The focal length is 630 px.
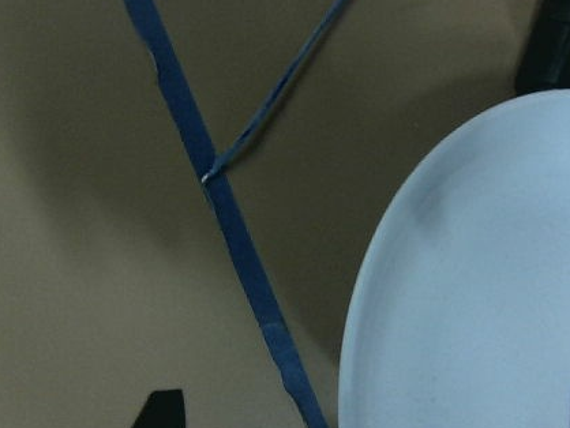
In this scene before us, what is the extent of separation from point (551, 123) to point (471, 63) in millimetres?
47

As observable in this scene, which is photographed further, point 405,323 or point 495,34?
point 495,34

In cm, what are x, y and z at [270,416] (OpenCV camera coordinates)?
(-0.5, 7.8, 25.1)

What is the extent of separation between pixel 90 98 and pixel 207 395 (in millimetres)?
119

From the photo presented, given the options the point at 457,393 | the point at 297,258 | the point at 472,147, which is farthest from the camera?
the point at 297,258

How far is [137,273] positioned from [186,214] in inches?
1.11

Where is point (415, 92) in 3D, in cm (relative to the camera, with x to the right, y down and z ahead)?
(5.0, -4.7, 23.9)

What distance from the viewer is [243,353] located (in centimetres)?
24.7

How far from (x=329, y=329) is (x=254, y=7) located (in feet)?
0.411

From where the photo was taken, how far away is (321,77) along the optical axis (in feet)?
0.770

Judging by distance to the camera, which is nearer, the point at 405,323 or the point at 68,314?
the point at 405,323

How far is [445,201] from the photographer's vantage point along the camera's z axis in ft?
0.678

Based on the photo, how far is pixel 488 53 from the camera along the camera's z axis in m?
0.239

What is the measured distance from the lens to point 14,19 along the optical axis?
22.1 cm

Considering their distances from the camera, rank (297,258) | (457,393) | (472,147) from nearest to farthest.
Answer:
(472,147) < (457,393) < (297,258)

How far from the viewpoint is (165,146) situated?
0.766 feet

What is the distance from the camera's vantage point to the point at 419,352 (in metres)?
0.216

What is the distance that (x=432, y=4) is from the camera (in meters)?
0.234

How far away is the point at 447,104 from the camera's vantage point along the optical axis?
24.1cm

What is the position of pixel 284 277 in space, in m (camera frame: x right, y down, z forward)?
(0.000, 0.024, 0.244)

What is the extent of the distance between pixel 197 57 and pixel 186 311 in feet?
0.310

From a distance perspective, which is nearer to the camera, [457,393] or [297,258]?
[457,393]

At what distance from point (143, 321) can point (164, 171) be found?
2.23 inches
